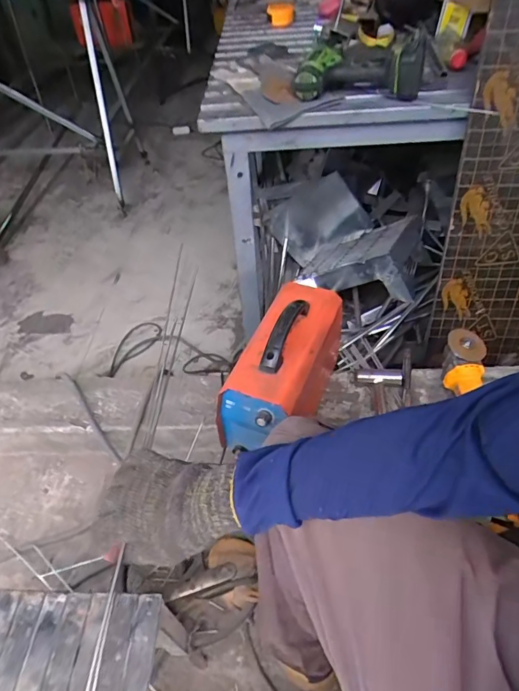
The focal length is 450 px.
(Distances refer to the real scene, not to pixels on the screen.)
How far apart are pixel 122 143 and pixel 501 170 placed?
2172mm

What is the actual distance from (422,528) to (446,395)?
635 millimetres

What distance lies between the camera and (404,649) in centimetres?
40.2

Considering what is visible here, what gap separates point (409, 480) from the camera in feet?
1.184

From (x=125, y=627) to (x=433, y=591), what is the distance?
1.006 ft

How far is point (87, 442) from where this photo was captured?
101.0 centimetres

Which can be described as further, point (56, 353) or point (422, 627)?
point (56, 353)

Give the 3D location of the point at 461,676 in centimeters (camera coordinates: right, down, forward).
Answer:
(17.1, 28.1, 38.3)

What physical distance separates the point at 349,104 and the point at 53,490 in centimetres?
101.2

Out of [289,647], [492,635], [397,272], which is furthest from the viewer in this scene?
[397,272]

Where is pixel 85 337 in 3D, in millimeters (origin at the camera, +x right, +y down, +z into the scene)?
(-650, -30, 1689)

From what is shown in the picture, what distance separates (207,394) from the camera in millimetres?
1030

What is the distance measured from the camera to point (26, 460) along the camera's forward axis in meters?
1.053

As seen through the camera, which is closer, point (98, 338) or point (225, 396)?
point (225, 396)

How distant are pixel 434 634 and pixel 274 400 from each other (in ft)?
1.374

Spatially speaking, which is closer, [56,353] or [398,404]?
[398,404]

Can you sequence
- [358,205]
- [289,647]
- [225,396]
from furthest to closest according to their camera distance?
[358,205], [225,396], [289,647]

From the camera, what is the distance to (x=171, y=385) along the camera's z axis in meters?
1.022

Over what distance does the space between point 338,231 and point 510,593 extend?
144.9cm

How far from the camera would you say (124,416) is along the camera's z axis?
1.011 meters

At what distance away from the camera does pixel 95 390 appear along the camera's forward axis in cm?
104.5

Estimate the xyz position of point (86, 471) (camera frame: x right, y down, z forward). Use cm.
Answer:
(-39.1, 28.7, 102.3)

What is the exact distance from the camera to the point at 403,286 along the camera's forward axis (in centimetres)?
131.9
